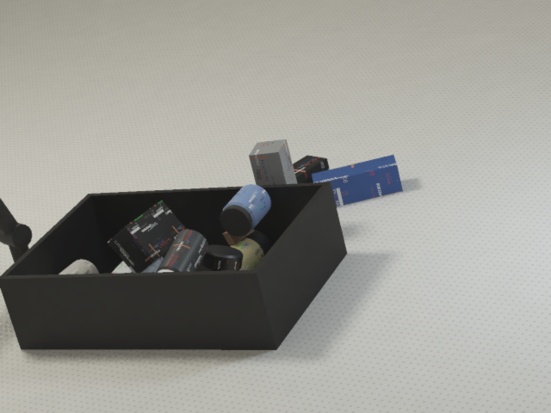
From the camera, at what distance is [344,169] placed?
12.443 ft

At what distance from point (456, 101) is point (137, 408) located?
1448 millimetres

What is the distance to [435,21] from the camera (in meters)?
4.843

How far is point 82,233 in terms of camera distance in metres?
3.685

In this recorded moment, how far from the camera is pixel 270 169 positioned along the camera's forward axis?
141.23 inches

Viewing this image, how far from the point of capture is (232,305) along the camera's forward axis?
3.208m

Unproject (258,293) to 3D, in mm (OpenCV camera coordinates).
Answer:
(-32, 168, 3171)

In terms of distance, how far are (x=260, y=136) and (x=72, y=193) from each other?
19.97 inches

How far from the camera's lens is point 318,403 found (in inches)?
117.90

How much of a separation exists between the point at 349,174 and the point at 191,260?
1.940 feet

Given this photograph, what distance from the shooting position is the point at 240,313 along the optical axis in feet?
10.531

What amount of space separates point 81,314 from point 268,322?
420 mm

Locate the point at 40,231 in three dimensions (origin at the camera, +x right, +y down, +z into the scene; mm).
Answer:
(-576, 60, 4060)

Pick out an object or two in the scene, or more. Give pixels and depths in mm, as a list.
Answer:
- box [362, 180]: 3755 mm
- can [222, 258]: 3367 mm

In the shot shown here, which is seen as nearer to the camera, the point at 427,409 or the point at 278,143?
the point at 427,409

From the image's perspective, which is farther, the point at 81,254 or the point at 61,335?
the point at 81,254

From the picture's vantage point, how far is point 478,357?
3012 millimetres

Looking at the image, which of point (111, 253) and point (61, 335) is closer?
point (61, 335)
